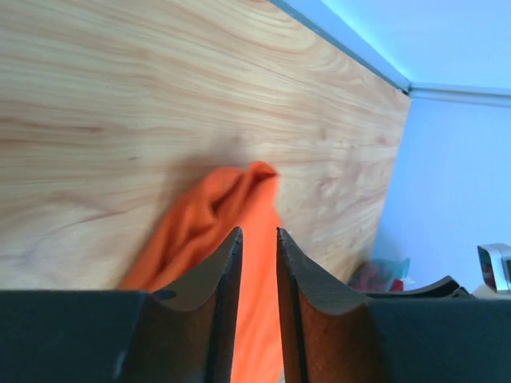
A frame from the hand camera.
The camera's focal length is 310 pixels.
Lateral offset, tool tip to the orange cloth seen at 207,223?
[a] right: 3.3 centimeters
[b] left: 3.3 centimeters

b

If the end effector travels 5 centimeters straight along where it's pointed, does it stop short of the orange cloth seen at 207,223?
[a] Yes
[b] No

b

